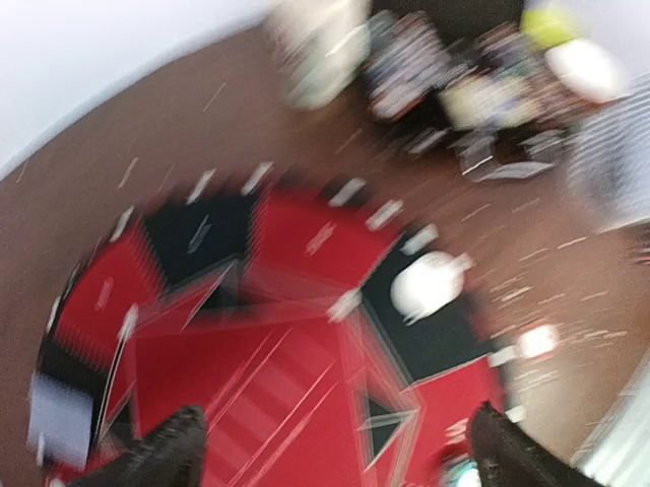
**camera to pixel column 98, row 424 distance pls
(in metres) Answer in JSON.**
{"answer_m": 0.241}

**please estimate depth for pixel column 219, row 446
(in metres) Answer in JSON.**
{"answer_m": 0.246}

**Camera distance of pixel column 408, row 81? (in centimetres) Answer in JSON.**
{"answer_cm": 35.4}

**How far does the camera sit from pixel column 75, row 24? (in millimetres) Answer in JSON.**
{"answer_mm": 276}

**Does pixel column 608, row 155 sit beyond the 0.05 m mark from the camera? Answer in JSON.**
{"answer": true}

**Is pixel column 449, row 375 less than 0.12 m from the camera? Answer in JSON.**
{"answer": false}

